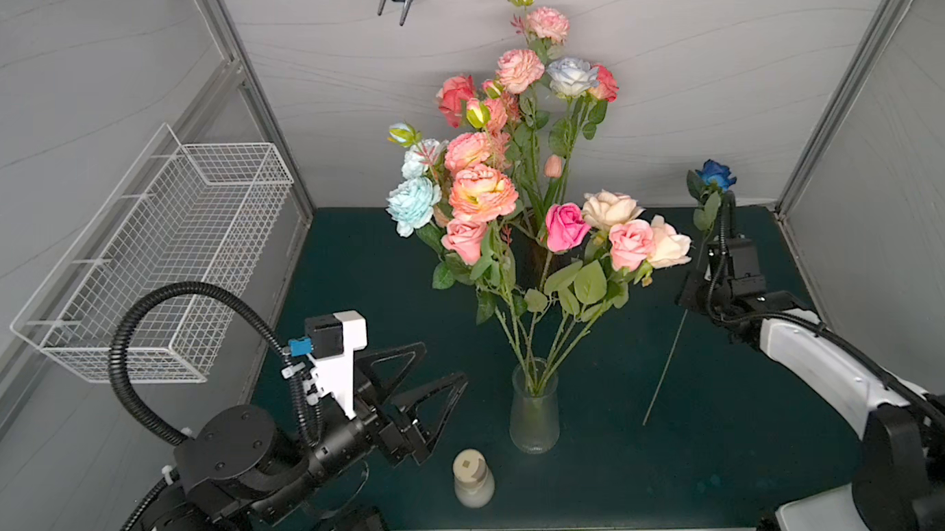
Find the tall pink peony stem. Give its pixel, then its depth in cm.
(521, 72), 76.0 cm
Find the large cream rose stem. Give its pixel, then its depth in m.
(671, 249), 0.616 m
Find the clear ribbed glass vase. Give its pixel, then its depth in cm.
(534, 423), 82.5 cm
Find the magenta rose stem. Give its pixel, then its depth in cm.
(567, 226), 58.3 cm
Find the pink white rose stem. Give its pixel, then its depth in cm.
(632, 241), 59.1 cm
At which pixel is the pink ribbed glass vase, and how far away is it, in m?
(525, 252), 0.678 m
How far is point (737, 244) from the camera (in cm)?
69.5
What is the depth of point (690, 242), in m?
0.624
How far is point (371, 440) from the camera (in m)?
0.506
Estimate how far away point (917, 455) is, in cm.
44.3
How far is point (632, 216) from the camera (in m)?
0.656
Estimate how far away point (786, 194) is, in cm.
124.3
